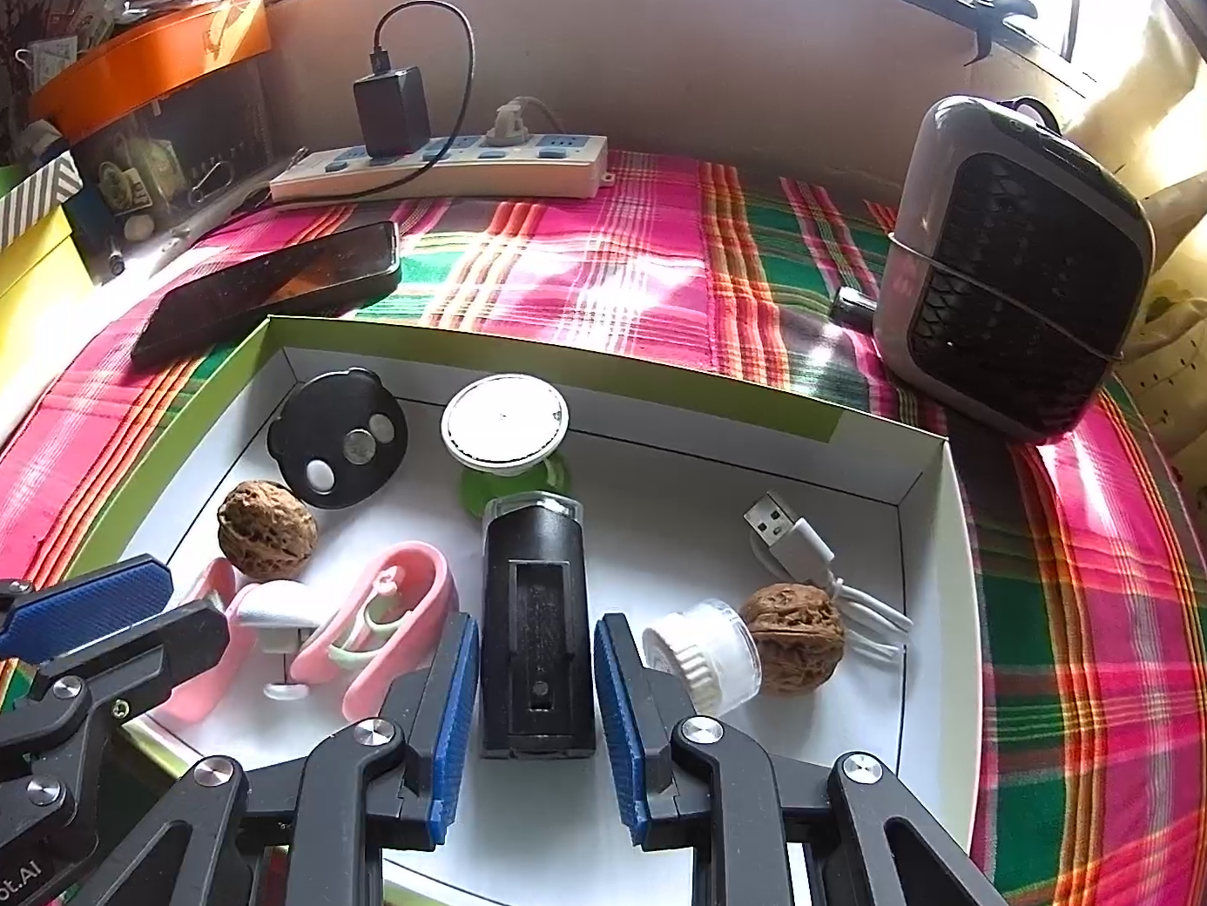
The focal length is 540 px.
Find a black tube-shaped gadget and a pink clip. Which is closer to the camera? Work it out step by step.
Black tube-shaped gadget: at (536, 659), depth ≈ 11.3 cm
Pink clip: at (401, 604), depth ≈ 13.3 cm
Compare the depths: 11.3 < 13.3
Answer: black tube-shaped gadget
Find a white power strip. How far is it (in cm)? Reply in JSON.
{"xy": [551, 164], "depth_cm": 29.3}
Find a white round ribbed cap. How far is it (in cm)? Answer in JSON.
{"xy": [706, 643], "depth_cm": 10.8}
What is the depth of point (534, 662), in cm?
11.3
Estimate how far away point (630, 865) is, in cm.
10.2
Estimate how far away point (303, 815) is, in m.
0.059
